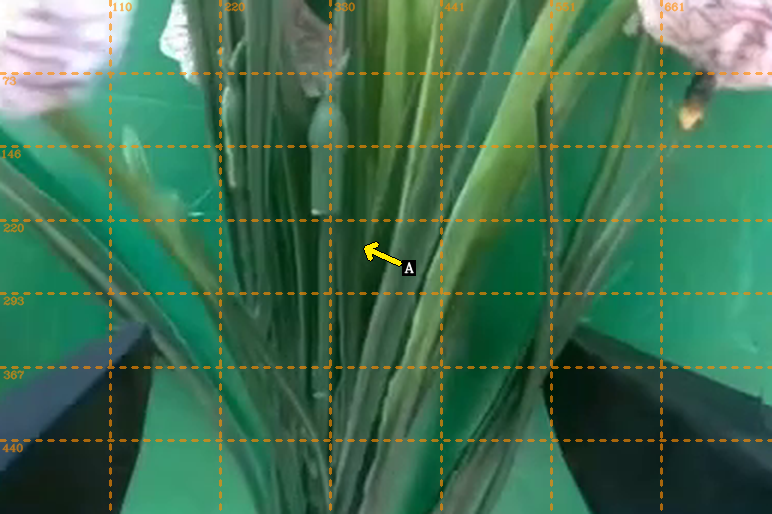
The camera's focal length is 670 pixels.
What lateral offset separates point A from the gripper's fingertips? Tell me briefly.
Roughly 0.1cm left.

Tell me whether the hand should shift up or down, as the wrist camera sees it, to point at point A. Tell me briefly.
Up from the camera's view.

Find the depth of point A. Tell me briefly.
Maybe 10.0cm.

